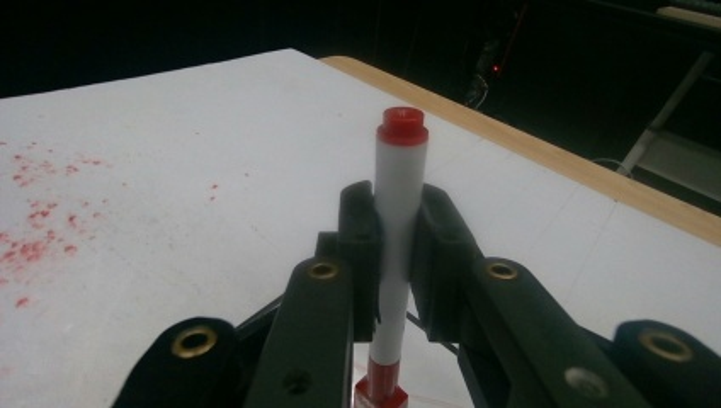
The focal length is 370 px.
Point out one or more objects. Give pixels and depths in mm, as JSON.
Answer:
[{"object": "white marker", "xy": [400, 182], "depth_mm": 84}]

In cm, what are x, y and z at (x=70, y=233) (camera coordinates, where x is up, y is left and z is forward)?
(-1.6, 15.3, 19.4)

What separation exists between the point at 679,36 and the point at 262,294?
5.053 feet

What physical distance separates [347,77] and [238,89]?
0.409 feet

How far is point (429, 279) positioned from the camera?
0.079 meters

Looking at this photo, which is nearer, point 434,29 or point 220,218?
point 220,218

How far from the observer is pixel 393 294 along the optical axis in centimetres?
9.6

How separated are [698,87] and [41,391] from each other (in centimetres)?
161.3

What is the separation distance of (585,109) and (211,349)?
1720mm

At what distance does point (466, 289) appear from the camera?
0.240ft

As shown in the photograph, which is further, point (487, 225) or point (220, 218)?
point (487, 225)

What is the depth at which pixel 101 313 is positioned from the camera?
0.531 ft

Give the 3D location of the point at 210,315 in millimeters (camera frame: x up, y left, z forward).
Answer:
(-51, 69, 168)

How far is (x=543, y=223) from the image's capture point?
0.259 metres

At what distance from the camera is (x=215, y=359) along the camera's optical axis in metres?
0.054

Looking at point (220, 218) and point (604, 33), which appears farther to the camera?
point (604, 33)

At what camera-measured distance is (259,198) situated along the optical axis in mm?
238

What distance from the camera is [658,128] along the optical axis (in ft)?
4.112
